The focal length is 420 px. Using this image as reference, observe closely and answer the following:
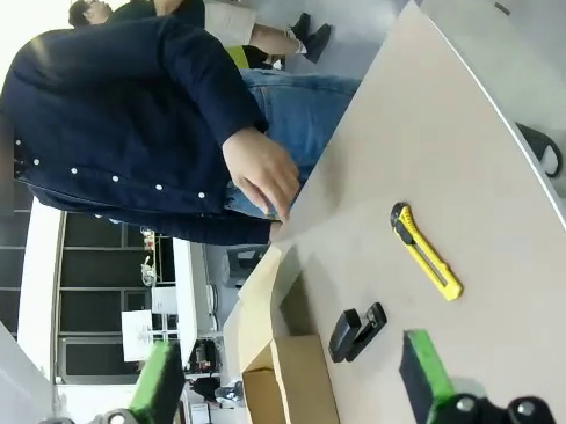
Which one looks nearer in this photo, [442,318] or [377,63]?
[442,318]

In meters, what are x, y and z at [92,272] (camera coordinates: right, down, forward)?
(-3.224, 1.016, 6.531)

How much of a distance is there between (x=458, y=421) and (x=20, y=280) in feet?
23.27

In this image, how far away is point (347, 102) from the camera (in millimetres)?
888

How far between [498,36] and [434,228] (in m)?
1.17

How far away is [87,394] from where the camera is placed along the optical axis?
543.0 centimetres

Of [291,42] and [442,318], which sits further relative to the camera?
[291,42]

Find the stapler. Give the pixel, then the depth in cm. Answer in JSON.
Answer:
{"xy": [358, 331], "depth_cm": 54.1}

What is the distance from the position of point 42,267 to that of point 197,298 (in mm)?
5380

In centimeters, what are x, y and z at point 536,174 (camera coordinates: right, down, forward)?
(22.2, -3.4, 32.0)

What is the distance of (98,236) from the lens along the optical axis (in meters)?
6.93

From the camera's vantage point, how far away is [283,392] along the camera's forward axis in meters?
0.63

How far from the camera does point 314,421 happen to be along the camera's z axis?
1.995ft

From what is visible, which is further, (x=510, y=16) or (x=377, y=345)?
(x=510, y=16)

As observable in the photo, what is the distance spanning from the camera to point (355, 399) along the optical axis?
0.58 m

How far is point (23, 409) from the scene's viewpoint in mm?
3786

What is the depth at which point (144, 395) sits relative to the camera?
99mm

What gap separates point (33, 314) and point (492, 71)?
21.917ft
